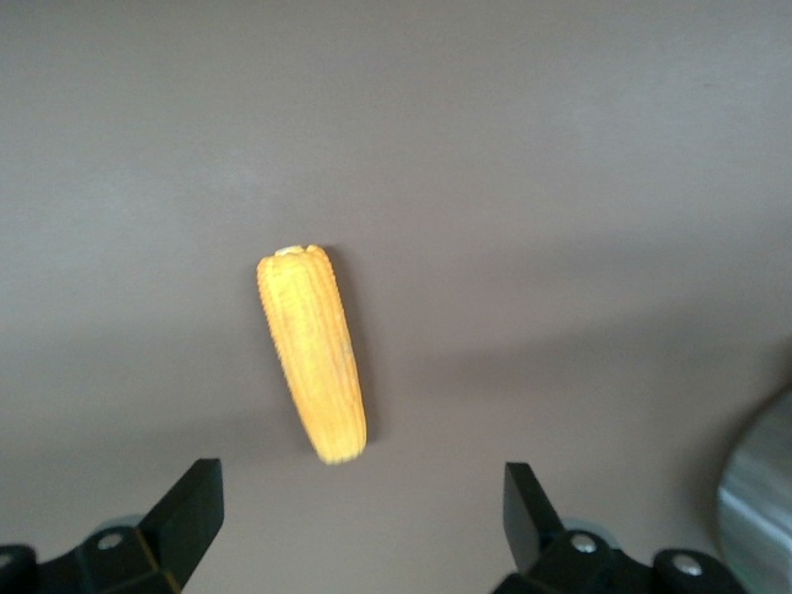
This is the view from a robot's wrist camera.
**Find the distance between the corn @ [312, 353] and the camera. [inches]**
Roughly 12.6 in.

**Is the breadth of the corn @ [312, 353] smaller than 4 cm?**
no

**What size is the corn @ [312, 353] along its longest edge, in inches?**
Probably 6.3 in.

